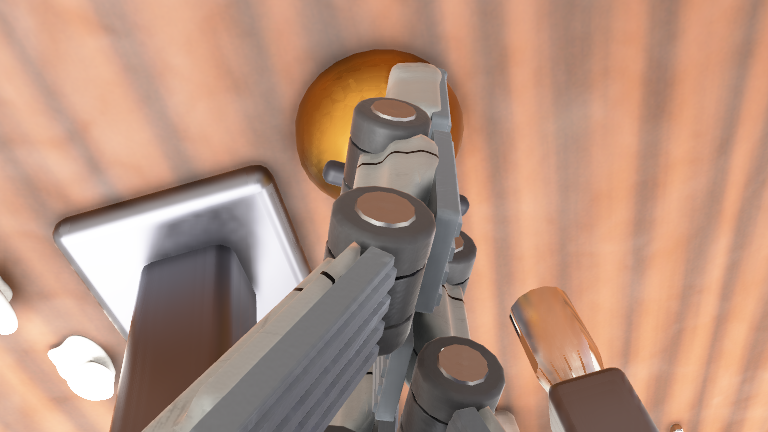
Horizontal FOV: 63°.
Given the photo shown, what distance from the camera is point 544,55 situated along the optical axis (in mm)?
267

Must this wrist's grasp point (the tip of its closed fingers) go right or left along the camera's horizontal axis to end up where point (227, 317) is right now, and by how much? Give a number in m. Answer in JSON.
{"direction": "left", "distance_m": 0.066}

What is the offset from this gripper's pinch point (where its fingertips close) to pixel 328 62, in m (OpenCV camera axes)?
(-0.026, -0.065, 0.098)

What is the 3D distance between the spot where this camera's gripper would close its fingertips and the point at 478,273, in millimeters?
193

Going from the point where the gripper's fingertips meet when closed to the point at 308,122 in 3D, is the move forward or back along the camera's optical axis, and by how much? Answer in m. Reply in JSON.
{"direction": "forward", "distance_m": 0.096}

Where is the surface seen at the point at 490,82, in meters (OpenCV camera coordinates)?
(0.046, -0.058, 0.271)

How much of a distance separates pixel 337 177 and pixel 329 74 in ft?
0.16

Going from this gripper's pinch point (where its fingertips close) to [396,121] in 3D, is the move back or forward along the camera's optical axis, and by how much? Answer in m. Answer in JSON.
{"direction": "back", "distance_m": 0.040}

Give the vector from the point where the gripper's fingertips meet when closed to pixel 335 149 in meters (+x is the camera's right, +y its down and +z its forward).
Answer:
(-0.022, -0.029, 0.088)

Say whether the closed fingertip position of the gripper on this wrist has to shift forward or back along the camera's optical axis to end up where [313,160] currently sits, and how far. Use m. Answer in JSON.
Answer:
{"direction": "forward", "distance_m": 0.099}

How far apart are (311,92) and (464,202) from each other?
2.97 inches

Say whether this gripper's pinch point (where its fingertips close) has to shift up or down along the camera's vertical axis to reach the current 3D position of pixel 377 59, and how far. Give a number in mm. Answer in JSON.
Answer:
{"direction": "up", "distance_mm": 65}

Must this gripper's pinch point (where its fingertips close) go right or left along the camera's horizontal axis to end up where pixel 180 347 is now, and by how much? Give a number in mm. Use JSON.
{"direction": "left", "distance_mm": 81}

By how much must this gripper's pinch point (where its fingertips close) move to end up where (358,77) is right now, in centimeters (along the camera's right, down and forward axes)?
(-1.3, -5.7, 8.8)

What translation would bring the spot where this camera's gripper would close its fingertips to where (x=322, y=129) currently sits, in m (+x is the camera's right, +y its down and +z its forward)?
(-0.028, -0.037, 0.090)

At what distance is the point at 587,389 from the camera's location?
198mm

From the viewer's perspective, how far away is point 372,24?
0.808 ft

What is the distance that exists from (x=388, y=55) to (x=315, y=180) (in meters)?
0.06

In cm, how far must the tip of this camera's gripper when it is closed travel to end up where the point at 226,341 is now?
11.6

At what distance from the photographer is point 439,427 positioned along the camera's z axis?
10.1 centimetres
